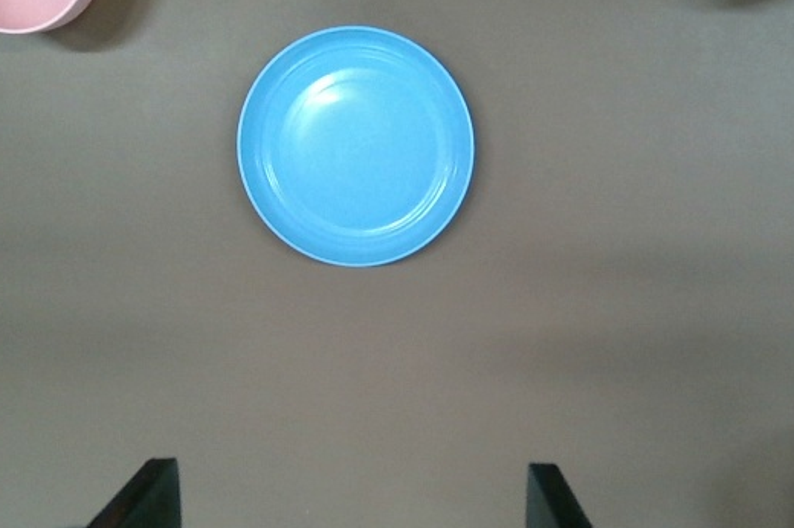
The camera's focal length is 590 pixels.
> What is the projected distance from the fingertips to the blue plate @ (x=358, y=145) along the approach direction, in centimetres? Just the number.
37
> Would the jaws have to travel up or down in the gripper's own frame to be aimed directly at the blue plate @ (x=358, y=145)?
up
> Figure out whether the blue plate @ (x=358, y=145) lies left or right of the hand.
left
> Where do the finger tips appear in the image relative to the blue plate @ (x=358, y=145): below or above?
below
